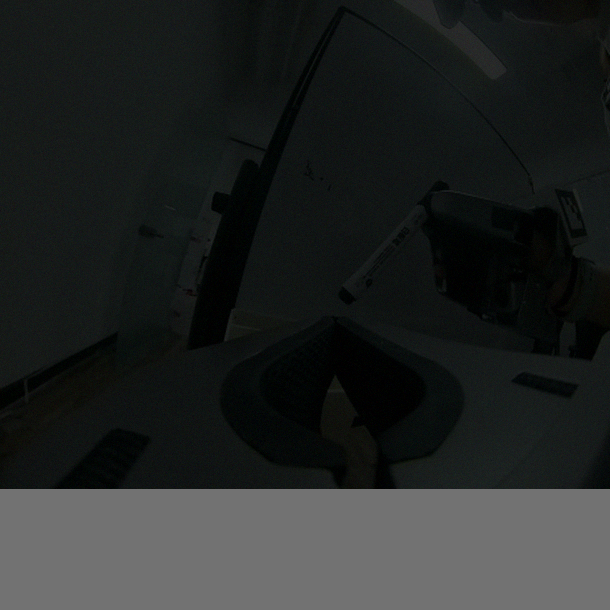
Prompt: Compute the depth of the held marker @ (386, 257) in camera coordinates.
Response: 0.16 meters

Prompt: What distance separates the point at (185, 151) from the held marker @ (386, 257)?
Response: 2.20 meters

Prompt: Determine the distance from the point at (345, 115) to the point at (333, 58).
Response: 0.15 meters

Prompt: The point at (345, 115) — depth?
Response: 0.29 meters

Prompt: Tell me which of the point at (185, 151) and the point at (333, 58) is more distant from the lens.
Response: the point at (185, 151)

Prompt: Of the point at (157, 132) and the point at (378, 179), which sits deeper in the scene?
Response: the point at (157, 132)

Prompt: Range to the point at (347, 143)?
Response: 0.29 meters

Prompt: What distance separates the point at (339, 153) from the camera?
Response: 0.28 meters

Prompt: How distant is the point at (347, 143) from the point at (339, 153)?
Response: 0.03 meters

